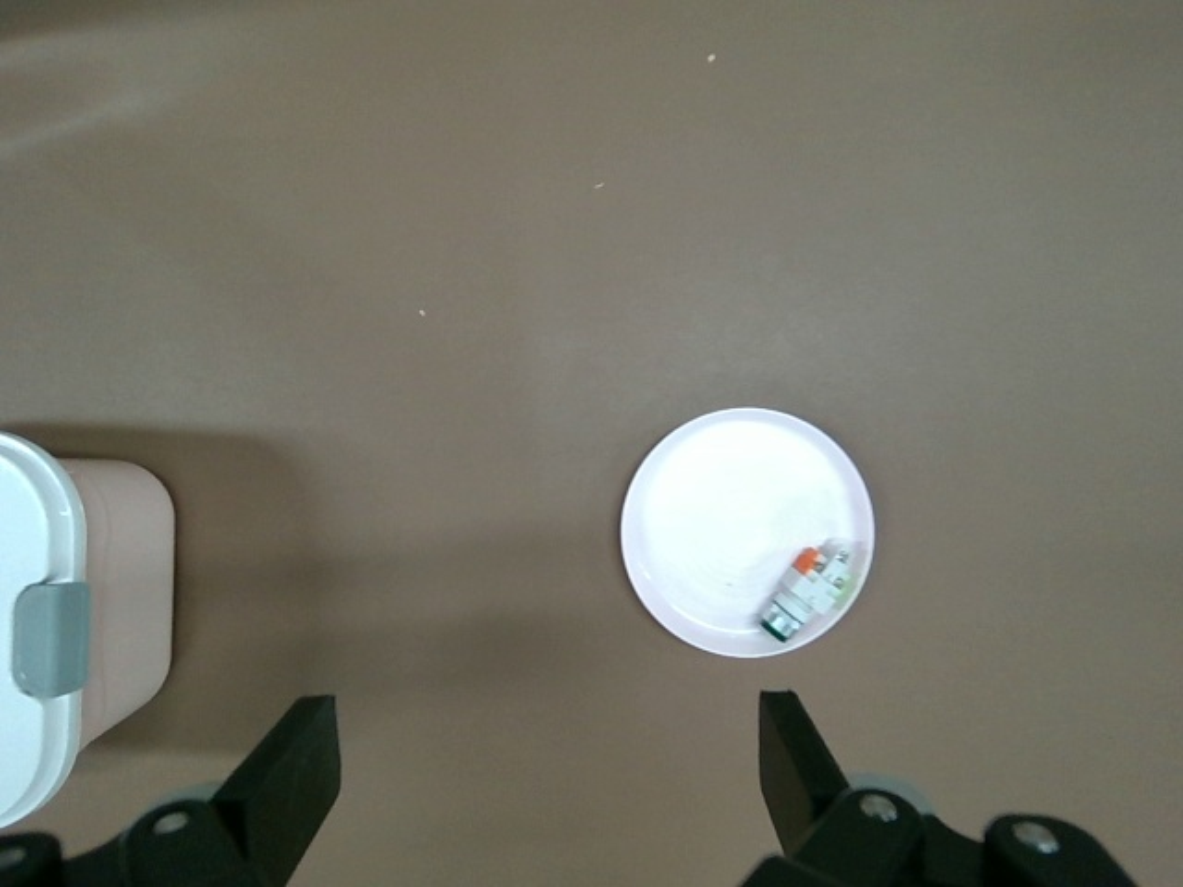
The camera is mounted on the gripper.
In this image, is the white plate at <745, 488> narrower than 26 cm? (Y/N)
Y.
